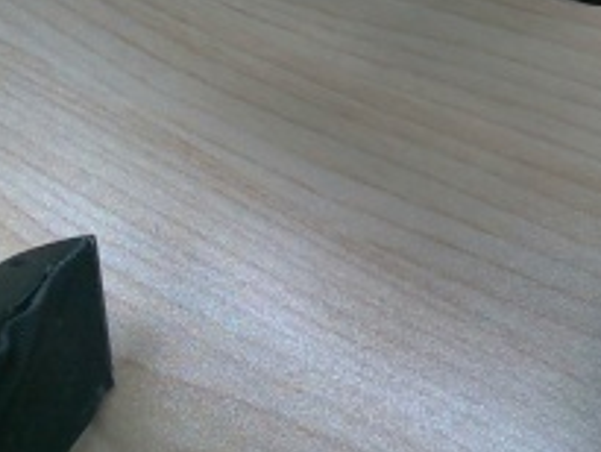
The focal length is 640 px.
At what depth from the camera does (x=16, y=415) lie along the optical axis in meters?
0.068

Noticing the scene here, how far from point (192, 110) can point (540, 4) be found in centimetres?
7.4

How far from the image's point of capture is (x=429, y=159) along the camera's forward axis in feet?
0.367

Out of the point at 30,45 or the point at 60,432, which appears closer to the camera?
the point at 60,432

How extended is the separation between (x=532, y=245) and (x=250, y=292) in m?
0.047

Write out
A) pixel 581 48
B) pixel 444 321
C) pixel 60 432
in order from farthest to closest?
1. pixel 581 48
2. pixel 444 321
3. pixel 60 432

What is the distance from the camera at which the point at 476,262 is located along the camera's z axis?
0.102 meters

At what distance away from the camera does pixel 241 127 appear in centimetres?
11.8

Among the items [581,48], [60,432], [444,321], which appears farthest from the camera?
[581,48]

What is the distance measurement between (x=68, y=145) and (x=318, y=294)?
0.054 meters

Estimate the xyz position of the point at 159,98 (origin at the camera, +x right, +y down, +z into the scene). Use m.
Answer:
(-0.026, -0.024, 0.123)

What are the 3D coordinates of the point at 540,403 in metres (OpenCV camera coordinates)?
(0.036, 0.026, 0.092)

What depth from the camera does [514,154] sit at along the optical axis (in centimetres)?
11.1

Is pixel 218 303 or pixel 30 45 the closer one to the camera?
pixel 218 303

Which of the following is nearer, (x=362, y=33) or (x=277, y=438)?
(x=277, y=438)

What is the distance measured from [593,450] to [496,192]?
0.143ft

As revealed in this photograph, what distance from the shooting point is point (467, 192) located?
0.108 meters

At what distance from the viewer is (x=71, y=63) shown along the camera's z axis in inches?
5.05

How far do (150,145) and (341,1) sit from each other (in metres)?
0.049

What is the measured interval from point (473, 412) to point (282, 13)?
0.085 m

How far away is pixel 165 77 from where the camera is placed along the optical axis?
0.125m

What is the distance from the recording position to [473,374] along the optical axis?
9.4 centimetres

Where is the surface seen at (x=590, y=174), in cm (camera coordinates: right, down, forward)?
(5.1, -0.9, 10.8)
